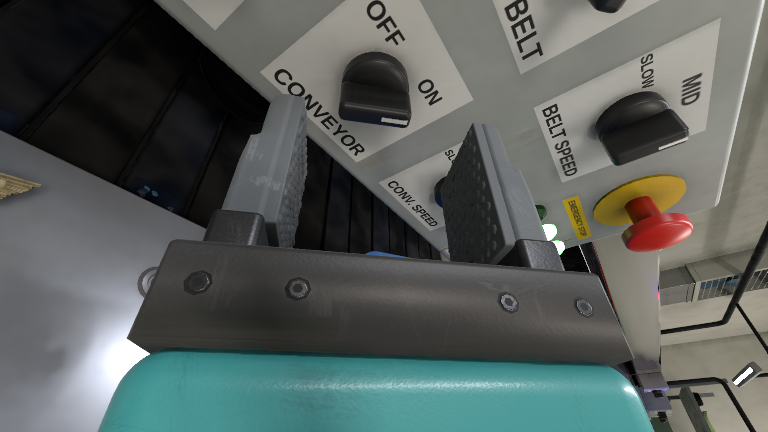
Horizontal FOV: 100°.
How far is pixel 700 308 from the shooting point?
2431 mm

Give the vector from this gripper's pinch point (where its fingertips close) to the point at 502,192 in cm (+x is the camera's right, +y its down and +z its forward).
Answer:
(3.6, 1.9, -3.0)

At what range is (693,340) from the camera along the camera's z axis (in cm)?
315.8

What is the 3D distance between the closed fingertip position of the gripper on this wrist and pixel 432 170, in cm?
9.6

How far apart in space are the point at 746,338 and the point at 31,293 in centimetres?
463.4

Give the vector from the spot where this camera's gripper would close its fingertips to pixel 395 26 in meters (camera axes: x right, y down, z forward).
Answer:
(0.006, -0.058, 0.016)

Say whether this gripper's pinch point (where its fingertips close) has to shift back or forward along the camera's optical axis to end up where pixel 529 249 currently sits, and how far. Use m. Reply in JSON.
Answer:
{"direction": "back", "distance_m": 0.044}

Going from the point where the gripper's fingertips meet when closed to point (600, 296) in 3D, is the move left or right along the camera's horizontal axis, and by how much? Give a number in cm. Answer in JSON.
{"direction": "right", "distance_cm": 5.0}

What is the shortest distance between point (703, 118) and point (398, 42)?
0.597 ft

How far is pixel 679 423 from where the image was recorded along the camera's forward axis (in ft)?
9.800

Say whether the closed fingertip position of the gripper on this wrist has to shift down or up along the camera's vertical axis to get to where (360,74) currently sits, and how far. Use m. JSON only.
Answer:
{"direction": "up", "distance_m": 0.040}

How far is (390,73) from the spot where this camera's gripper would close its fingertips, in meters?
0.047

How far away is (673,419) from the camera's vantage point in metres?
3.020

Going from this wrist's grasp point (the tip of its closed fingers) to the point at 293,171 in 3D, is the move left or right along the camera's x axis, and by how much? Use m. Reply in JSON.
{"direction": "left", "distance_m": 0.027}

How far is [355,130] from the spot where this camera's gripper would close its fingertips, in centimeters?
6.8

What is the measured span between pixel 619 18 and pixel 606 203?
146 mm

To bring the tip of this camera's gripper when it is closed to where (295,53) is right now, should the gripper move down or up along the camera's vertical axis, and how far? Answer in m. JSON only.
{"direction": "up", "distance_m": 0.050}

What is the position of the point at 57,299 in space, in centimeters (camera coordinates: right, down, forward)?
(-15.5, 4.0, 15.5)

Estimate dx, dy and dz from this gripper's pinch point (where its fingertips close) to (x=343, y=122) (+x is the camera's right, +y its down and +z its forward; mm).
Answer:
(-22, -27, 57)

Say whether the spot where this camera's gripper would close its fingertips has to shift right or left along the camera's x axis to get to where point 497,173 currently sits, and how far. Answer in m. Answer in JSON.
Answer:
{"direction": "right", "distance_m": 0.036}
